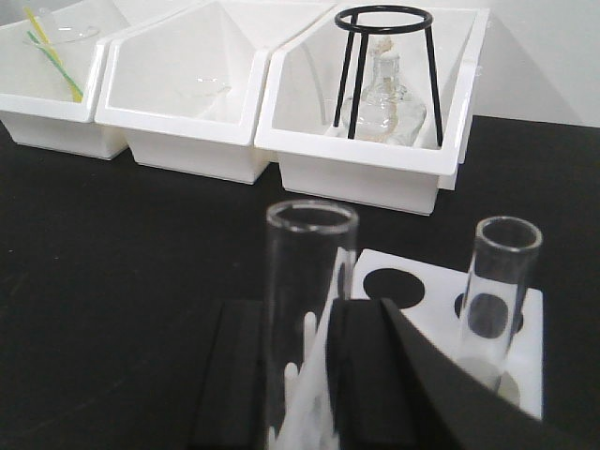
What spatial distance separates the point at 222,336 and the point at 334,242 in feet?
0.101

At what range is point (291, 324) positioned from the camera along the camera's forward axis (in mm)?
102

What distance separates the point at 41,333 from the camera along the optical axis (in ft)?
0.958

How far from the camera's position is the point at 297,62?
402 millimetres

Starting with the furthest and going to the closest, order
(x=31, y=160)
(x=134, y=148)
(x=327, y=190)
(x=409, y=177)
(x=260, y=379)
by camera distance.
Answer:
1. (x=31, y=160)
2. (x=134, y=148)
3. (x=327, y=190)
4. (x=409, y=177)
5. (x=260, y=379)

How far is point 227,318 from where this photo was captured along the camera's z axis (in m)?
0.102

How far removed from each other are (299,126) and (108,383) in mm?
263

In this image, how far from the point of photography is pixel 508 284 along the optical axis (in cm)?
12.2

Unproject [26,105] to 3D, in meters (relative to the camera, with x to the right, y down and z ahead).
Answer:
(-0.261, -0.101, 0.447)

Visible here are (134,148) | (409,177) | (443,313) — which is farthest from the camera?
(134,148)

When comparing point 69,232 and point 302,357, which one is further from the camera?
point 69,232

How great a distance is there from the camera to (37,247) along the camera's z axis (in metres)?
0.363

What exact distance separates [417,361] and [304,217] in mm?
38

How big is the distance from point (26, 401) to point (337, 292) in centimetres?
23.0

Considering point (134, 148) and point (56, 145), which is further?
point (56, 145)

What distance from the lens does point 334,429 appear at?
9.6 centimetres

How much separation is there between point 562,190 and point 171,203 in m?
0.337

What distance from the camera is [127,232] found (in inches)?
14.78

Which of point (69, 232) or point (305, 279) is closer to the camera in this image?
point (305, 279)

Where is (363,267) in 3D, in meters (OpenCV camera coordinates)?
(0.026, 0.023, 0.190)

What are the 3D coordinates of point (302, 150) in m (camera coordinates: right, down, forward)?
(0.001, -0.047, 0.359)

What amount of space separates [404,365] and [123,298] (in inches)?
10.41

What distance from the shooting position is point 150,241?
36.4cm
